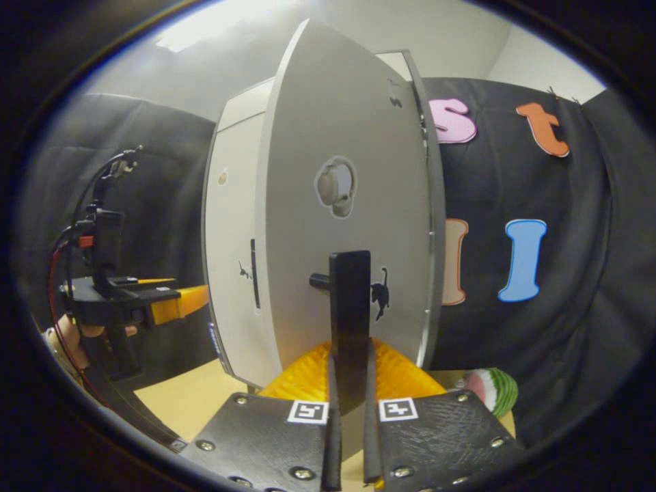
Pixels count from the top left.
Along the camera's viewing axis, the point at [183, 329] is 62 cm out.
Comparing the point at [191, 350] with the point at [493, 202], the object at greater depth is the point at [191, 350].
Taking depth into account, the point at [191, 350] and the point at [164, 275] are 32 cm apart.
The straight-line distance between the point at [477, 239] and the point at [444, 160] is 26 cm.
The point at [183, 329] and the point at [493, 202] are 106 cm apart.
